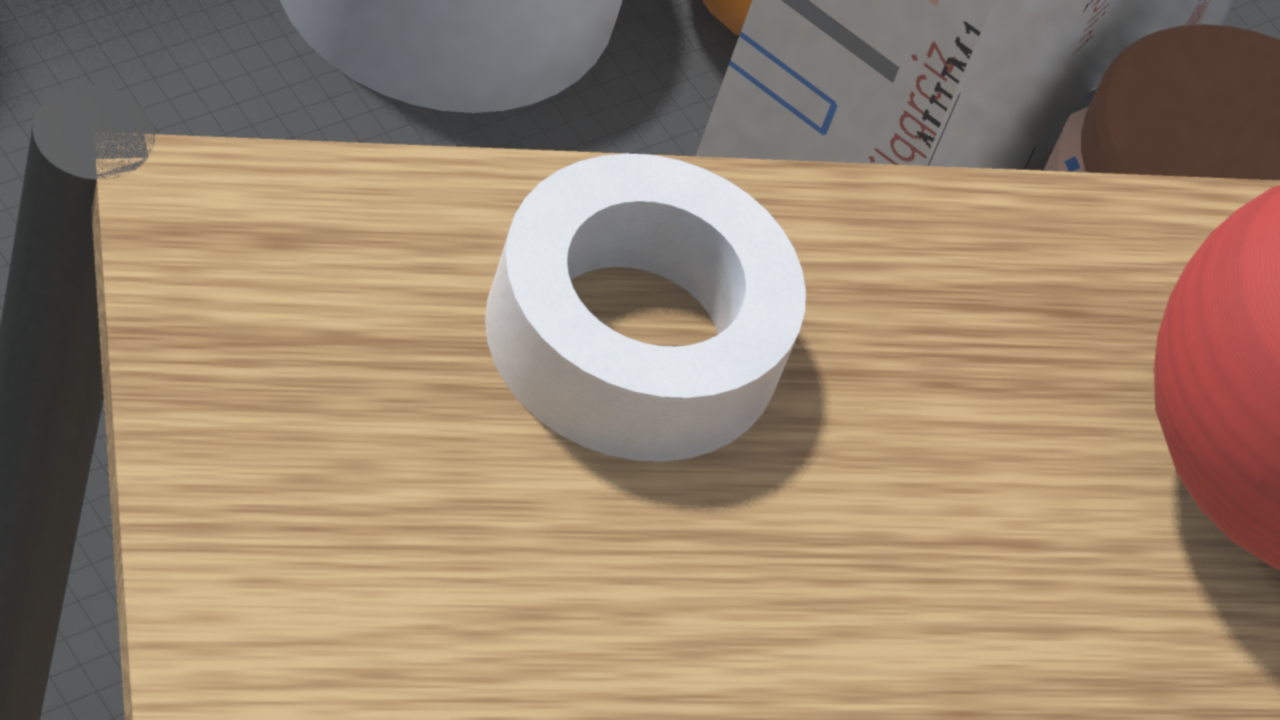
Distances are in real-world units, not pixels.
point column 343, row 498 → point column 1169, row 53 length	338 mm
greater camera distance (point column 707, row 85, point column 59, row 186)	point column 707, row 85
nearest to cam (point column 1169, row 53|point column 343, row 498)	point column 343, row 498
point column 493, row 315 z distance from camera	698 mm
measured depth of point column 339, row 450	681 mm
point column 718, row 398 distance from viewpoint	684 mm
Euclidean distance point column 59, row 186 to point column 718, row 398	124 mm
